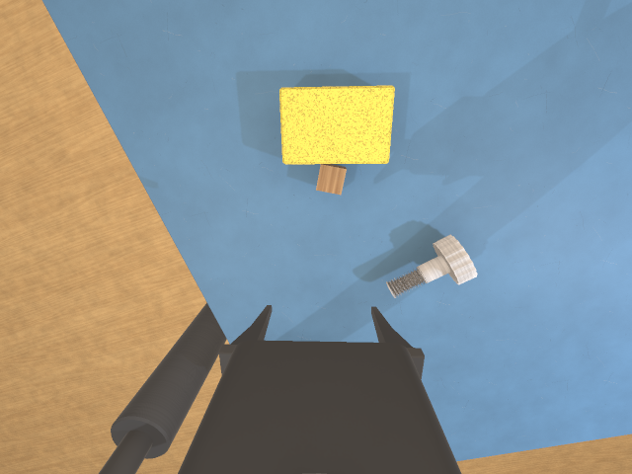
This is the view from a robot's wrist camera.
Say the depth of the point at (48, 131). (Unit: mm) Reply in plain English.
It's about 1077 millimetres away.

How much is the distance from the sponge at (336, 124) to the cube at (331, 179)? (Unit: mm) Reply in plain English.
48 millimetres or so.

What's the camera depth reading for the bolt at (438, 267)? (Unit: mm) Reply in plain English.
The depth is 271 millimetres.

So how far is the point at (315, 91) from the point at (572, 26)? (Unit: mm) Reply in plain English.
I get 222 millimetres.

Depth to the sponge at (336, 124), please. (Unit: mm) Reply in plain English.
Roughly 230 millimetres.

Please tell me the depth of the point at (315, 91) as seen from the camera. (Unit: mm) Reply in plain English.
The depth is 222 millimetres.

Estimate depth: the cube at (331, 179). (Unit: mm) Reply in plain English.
It's about 255 millimetres away.

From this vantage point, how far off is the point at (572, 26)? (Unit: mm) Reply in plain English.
About 227 millimetres from the camera.

